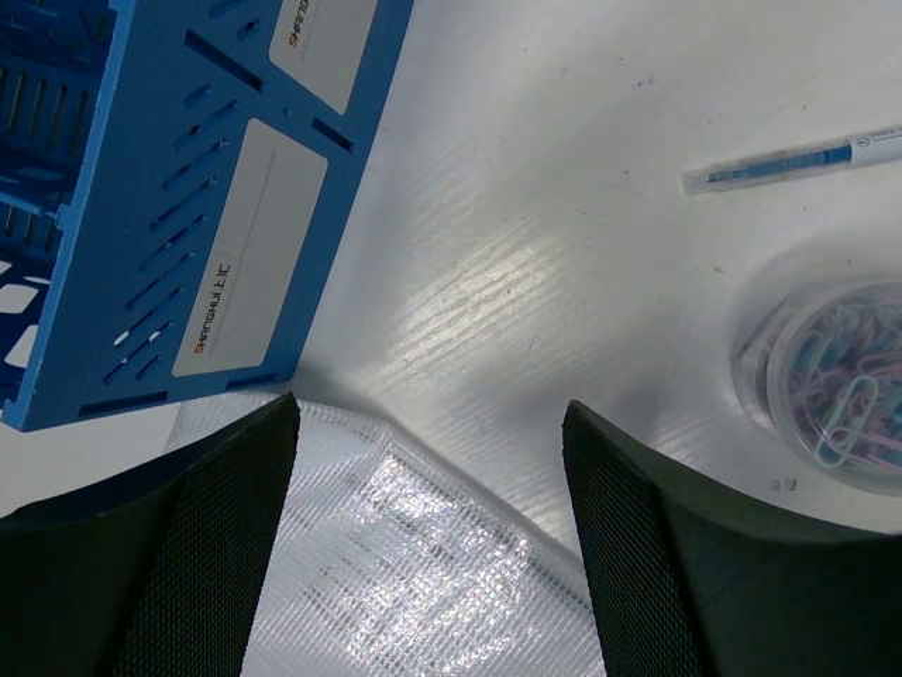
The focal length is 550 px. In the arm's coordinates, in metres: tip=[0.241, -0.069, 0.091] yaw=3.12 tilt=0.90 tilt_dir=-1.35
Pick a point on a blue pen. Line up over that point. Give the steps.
Blue pen: pixel (878, 147)
Going straight down, the gripper lands at: (493, 382)
Gap right in the image ≈ 0.135 m
Gap up in the image ≈ 0.086 m
Image right, in the arm's axes = (cos(yaw), sin(yaw)) = (cos(3.12), sin(3.12)) = (-1.000, 0.022)
Image up, in the arm's axes = (-sin(yaw), cos(yaw)) = (-0.022, -1.000)
Move = gap right · image right + gap up · image up = 0.135 · (-1.000, 0.022) + 0.086 · (-0.022, -1.000) = (-0.137, -0.083) m
New position = tip + move = (0.241, -0.069) + (-0.137, -0.083) = (0.104, -0.152) m
Distance to move = √((-0.137)² + (-0.083)²) = 0.160 m
Already lined up (within 0.02 m)? 0.160 ≥ 0.02, so no
